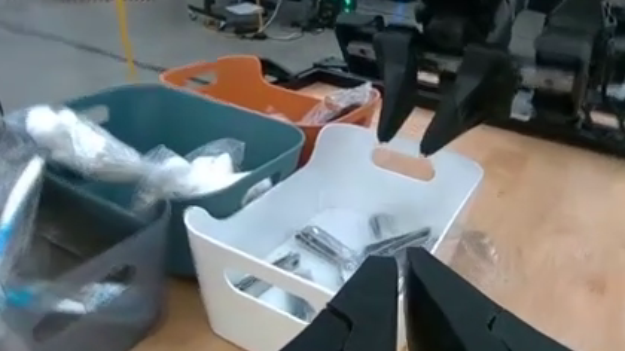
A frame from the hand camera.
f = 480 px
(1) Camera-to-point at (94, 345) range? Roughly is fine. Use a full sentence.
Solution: From the lens, the point at (94, 345) is about 0.27 m away.
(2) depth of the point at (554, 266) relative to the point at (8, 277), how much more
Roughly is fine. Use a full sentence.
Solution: Subtracting the depth of the point at (8, 277) from that of the point at (554, 266) gives 0.08 m.
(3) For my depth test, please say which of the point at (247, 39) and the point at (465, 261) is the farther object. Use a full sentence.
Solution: Comparing the point at (247, 39) with the point at (465, 261), the object at greater depth is the point at (247, 39).
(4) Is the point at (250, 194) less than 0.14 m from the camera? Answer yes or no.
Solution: no
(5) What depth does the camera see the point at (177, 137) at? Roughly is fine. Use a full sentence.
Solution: Seen from the camera, the point at (177, 137) lies at a depth of 0.48 m.
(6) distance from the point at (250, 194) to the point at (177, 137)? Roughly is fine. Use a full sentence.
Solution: The direct distance between the point at (250, 194) and the point at (177, 137) works out to 0.17 m.
